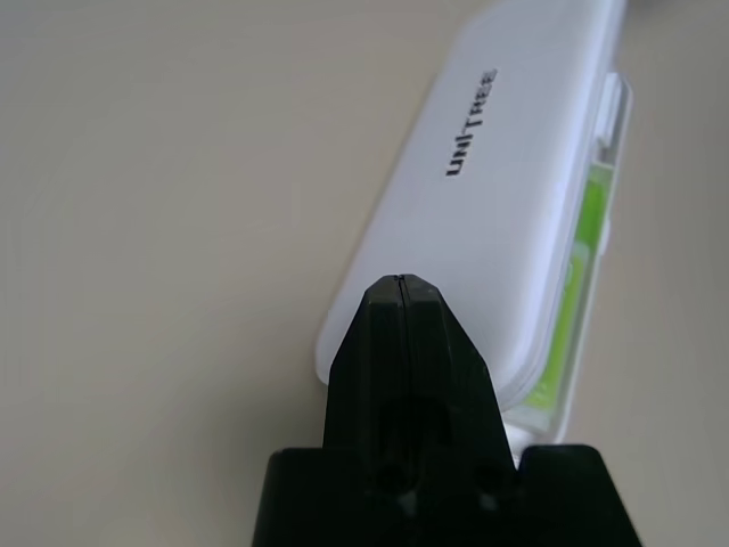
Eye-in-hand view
the surface at <666, 212> z-depth ... 0.210 metres
distance from camera to the surface at <363, 92> ... 0.251 metres
depth reading for the surface at <452, 434> ... 0.065 metres
